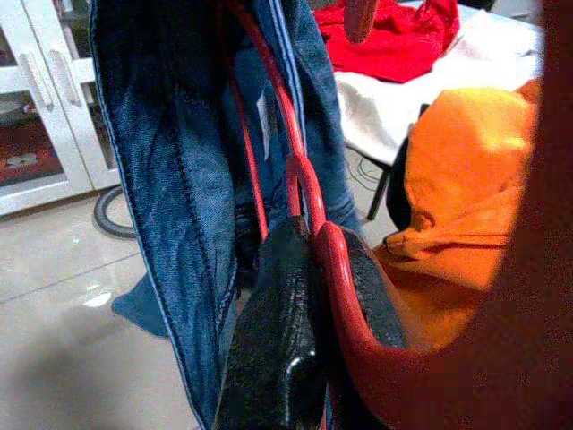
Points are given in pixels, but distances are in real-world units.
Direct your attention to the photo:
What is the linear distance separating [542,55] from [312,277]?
0.050 m

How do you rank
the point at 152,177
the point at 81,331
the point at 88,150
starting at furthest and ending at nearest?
1. the point at 88,150
2. the point at 81,331
3. the point at 152,177

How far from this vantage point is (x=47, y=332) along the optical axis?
0.878 meters

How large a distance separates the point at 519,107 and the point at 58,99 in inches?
43.44

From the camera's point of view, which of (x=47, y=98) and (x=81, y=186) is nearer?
(x=47, y=98)

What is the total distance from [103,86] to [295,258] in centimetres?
12.1

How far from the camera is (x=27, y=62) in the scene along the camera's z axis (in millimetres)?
891

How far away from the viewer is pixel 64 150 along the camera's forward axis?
1105 millimetres

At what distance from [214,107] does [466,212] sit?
18.3 centimetres

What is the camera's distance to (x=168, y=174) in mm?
178

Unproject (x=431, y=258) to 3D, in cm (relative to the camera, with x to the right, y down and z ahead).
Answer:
(10.8, 3.3, 25.9)

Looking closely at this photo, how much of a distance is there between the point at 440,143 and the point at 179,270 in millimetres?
211

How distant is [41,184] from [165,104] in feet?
4.020

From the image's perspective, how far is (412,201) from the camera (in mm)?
289

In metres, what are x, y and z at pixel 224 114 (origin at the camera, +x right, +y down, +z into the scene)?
(-0.029, -0.049, 0.184)

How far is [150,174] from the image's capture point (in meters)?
0.173

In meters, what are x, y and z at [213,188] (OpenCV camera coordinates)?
(-0.037, -0.012, 0.194)

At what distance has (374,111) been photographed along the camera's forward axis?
0.350 metres

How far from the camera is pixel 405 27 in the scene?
1.776 ft

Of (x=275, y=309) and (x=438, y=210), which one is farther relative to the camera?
(x=438, y=210)

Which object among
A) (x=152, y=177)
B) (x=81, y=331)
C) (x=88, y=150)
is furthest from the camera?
(x=88, y=150)

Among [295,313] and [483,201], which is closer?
[295,313]

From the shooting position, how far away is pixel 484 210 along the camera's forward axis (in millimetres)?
235
